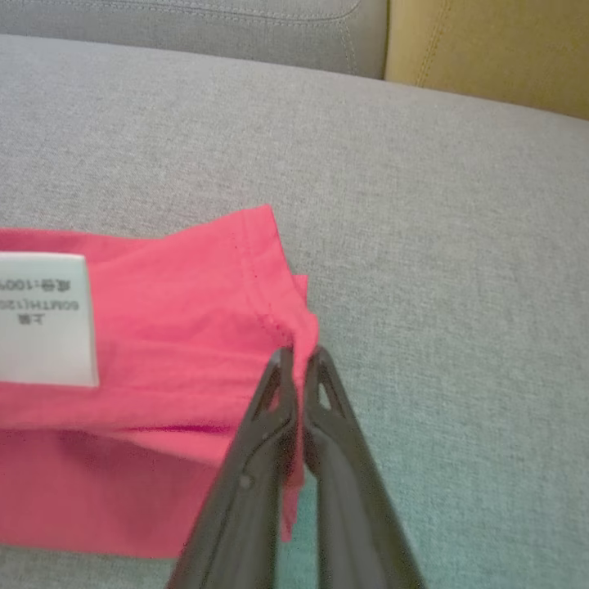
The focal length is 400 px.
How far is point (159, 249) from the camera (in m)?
0.16
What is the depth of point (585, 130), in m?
0.28
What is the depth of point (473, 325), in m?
0.18
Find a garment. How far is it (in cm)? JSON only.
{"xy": [29, 465], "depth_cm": 12.4}
